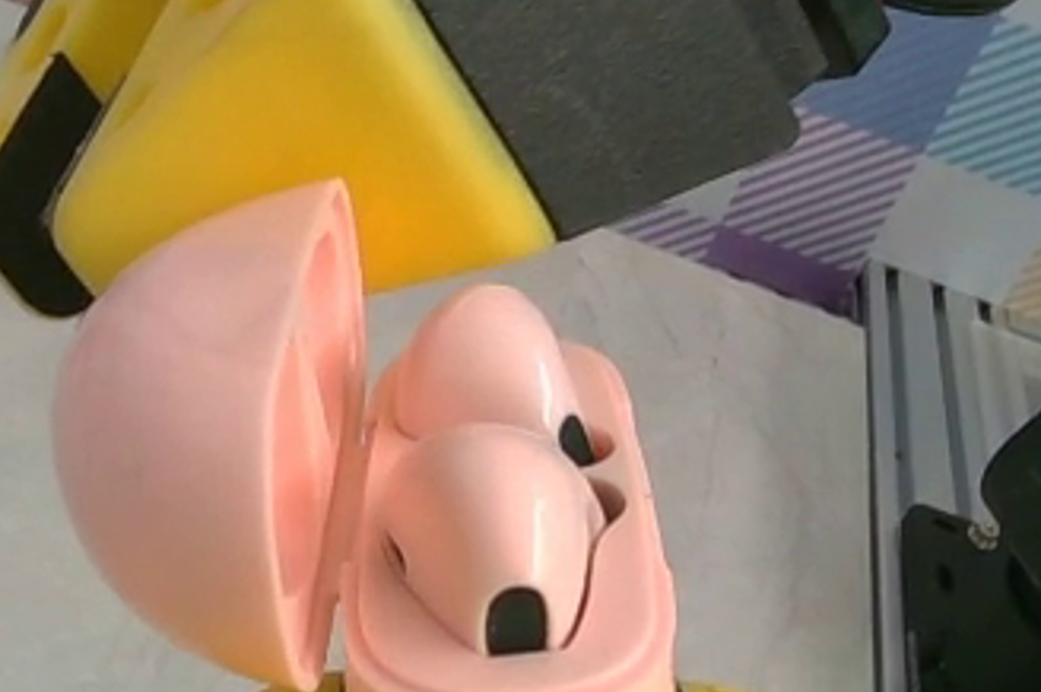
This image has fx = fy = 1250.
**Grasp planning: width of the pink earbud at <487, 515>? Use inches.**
~0.5 inches

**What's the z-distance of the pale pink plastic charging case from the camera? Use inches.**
~2.8 inches

